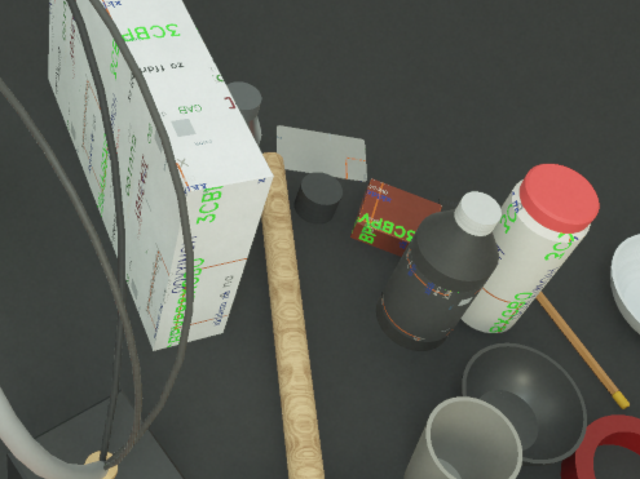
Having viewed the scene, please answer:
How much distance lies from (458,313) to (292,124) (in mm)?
265

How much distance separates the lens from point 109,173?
67.3 centimetres

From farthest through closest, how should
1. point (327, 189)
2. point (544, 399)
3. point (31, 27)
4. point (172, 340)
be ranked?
point (31, 27) > point (327, 189) > point (544, 399) > point (172, 340)

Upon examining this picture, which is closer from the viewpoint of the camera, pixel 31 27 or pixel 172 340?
pixel 172 340

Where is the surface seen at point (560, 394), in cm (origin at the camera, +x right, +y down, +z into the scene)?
(18.8, 12.2, 70.4)

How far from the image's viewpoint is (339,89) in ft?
2.93

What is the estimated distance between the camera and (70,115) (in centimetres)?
75.1

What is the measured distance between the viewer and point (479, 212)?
0.63 meters

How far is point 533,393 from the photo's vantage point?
715 millimetres

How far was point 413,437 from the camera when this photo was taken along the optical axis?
2.212 feet

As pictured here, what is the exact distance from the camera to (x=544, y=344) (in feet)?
2.50

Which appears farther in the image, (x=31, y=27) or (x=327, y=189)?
(x=31, y=27)

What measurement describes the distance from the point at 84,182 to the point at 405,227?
27.5 centimetres

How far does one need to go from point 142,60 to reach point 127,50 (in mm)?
168

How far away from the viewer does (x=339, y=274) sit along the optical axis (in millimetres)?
750

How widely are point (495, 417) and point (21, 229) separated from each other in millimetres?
388

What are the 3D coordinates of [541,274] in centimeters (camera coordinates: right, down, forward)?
(16.7, 2.6, 68.1)
